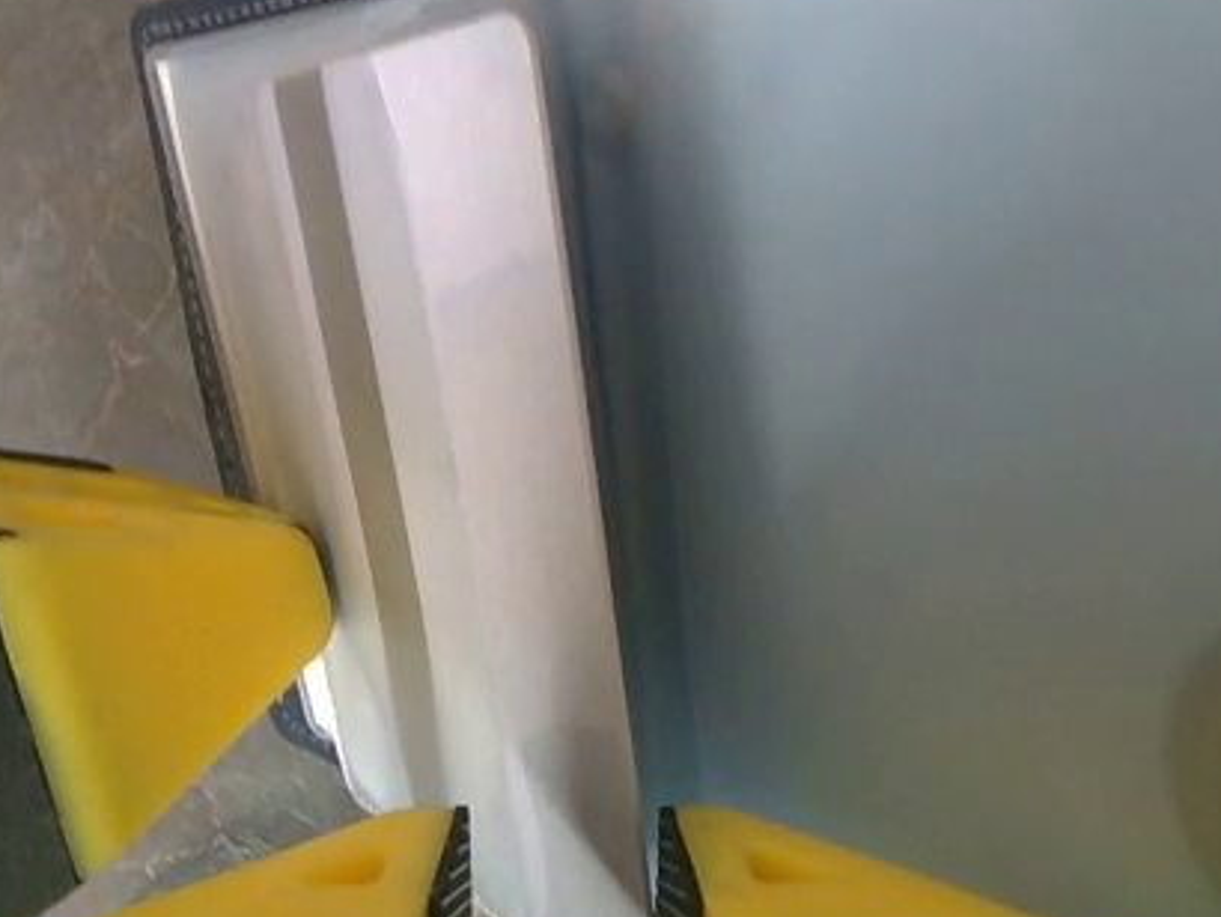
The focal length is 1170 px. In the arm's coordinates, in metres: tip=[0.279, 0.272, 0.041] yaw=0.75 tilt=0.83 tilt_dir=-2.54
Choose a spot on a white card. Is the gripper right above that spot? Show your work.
White card: pixel (466, 403)
Going straight down, the gripper lands at: (746, 745)
Error right in the picture ≈ -0.029 m
Error up in the picture ≈ 0.028 m
Picture right, in the arm's axes = (cos(yaw), sin(yaw)) = (cos(0.75), sin(0.75)) = (0.732, 0.682)
Picture up, in the arm's axes = (-sin(yaw), cos(yaw)) = (-0.682, 0.732)
Move = error right × picture right + error up × picture up = -0.029 × (0.732, 0.682) + 0.028 × (-0.682, 0.732) = (-0.040, 0.001) m
Target = tip + move = (0.279, 0.272) + (-0.040, 0.001) = (0.239, 0.273) m
Distance to move = √((-0.040)² + 0.001²) = 0.040 m
Lined up (within 0.02 m)? 0.040 ≥ 0.02, so no
